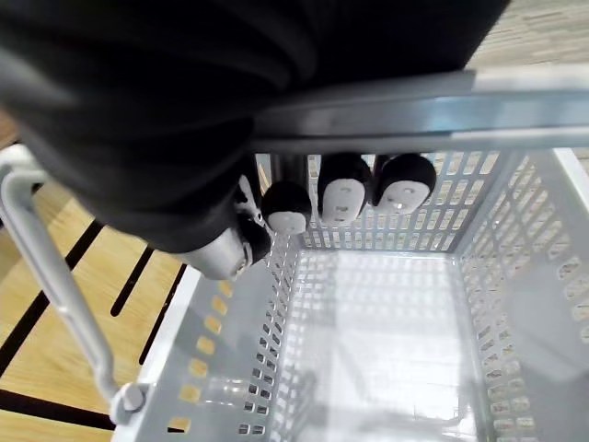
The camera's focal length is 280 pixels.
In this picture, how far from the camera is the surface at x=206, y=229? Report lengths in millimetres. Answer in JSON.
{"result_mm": 71}
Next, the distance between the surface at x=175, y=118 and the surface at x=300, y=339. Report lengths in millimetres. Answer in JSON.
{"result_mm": 329}
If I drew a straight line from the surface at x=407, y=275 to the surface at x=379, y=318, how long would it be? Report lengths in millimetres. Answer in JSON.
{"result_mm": 68}
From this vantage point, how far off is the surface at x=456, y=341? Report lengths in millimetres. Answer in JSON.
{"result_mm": 309}
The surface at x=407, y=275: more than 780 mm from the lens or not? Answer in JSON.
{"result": false}
